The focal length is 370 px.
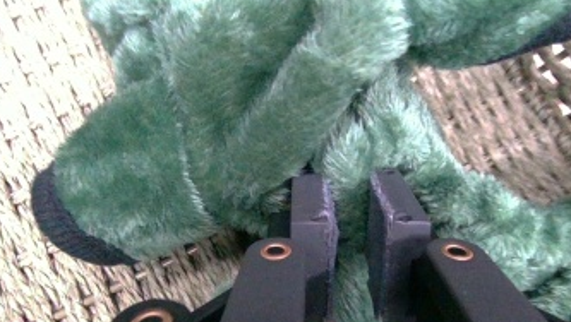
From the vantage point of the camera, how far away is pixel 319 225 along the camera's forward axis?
0.08 metres

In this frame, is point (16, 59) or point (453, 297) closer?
point (453, 297)

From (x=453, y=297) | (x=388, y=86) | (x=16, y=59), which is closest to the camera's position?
(x=453, y=297)

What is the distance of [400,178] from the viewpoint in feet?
0.29

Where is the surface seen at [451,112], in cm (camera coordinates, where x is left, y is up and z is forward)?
(-7.2, 2.1, 15.6)

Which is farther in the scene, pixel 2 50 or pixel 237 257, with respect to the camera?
pixel 2 50

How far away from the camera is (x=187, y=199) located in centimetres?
9.9

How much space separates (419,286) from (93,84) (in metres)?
0.15

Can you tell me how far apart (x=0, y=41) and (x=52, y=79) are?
0.03 meters

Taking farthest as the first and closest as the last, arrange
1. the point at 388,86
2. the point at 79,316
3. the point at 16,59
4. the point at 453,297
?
the point at 16,59 > the point at 79,316 > the point at 388,86 > the point at 453,297

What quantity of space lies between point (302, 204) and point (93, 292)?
110 mm

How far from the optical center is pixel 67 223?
97 mm

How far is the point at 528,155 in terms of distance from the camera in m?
0.15

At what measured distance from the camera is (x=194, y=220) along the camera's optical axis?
99 mm

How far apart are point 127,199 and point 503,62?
0.528 ft

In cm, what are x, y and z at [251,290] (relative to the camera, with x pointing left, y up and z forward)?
(0.6, -2.1, 6.1)

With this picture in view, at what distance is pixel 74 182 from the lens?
9.5 centimetres

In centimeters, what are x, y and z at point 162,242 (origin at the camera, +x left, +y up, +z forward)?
(3.3, -2.2, 10.2)

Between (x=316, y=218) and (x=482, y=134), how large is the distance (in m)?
0.11

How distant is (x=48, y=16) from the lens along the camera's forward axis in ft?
0.56

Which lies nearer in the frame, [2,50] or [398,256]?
[398,256]

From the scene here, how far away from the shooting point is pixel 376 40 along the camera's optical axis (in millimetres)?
75

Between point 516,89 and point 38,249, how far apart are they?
210 millimetres
